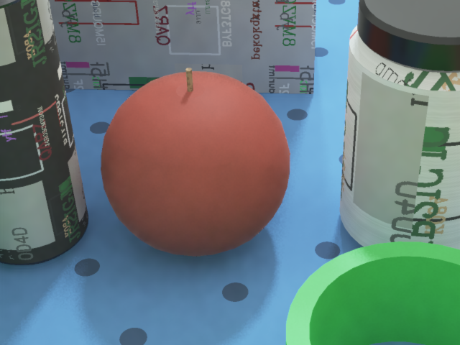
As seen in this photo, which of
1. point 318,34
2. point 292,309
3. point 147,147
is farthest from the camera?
point 318,34

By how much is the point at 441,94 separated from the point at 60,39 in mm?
245

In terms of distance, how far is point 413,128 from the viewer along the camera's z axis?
33.2cm

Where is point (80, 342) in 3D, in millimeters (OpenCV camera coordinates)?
(-62, 70, 354)

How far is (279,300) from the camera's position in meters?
0.369

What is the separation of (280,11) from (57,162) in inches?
6.40

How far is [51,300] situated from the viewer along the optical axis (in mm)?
373

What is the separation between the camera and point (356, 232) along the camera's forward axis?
0.384 m

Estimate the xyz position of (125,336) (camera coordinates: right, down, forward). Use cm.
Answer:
(-4.3, 6.8, 35.6)

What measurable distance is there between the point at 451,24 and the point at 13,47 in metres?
0.164

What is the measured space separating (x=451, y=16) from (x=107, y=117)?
0.223 meters

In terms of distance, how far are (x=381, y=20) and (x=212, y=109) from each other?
77 mm

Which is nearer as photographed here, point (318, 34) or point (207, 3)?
point (207, 3)

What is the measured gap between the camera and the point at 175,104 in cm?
35.3

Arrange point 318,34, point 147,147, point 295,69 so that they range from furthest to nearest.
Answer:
1. point 318,34
2. point 295,69
3. point 147,147

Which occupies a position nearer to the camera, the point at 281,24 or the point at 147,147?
the point at 147,147

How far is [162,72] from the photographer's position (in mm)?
493

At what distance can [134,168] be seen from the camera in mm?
349

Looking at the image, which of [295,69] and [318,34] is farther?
[318,34]

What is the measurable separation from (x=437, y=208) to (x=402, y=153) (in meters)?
0.031

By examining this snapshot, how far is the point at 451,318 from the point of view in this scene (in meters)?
0.332

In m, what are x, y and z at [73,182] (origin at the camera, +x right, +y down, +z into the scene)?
(-0.069, 0.005, 0.380)

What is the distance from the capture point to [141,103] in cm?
35.9
